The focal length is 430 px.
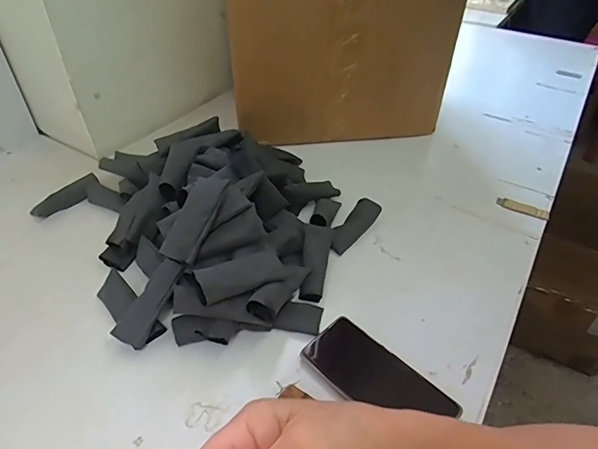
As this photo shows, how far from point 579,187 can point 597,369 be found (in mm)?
544

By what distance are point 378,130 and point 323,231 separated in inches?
13.67

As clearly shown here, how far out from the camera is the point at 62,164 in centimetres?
75.9

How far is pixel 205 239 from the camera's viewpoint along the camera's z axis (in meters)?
0.48

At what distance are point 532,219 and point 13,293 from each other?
74.9 centimetres

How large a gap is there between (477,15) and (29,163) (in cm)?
134.9

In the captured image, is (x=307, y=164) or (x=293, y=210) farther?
(x=307, y=164)

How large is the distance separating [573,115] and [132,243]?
879 mm

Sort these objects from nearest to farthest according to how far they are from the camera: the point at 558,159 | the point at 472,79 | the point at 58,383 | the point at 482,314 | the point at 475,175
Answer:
the point at 58,383
the point at 482,314
the point at 475,175
the point at 558,159
the point at 472,79

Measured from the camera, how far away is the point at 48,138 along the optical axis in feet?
2.72

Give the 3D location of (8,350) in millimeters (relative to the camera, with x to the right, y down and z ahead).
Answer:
(-338, 147, 502)

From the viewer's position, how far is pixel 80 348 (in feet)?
1.61

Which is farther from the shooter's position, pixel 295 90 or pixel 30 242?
pixel 295 90

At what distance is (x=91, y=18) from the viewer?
0.67 meters

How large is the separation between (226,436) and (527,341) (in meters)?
1.34

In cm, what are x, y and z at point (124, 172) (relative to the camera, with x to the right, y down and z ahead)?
(-27.5, -8.3, 68.3)

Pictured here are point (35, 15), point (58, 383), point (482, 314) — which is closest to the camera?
point (58, 383)

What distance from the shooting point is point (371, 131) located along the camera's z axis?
85.0cm

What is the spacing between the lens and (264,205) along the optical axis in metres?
0.60

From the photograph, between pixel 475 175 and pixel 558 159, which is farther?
pixel 558 159

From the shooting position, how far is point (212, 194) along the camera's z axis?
1.591ft

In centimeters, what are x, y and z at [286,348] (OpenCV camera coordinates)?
(-1.4, 14.1, 49.1)

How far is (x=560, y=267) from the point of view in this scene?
1.11m
